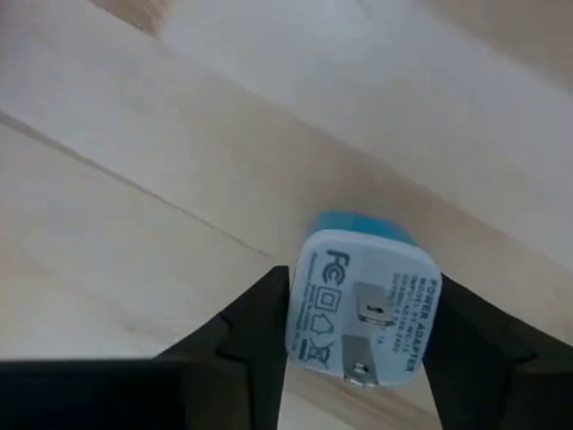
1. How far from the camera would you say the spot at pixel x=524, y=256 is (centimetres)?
11.9 centimetres
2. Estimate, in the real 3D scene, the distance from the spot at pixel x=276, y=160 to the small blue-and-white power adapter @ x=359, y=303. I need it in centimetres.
5.7 centimetres
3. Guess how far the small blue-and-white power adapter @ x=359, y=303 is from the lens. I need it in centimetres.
8.2 centimetres
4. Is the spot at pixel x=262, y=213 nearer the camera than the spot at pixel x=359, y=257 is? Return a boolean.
false
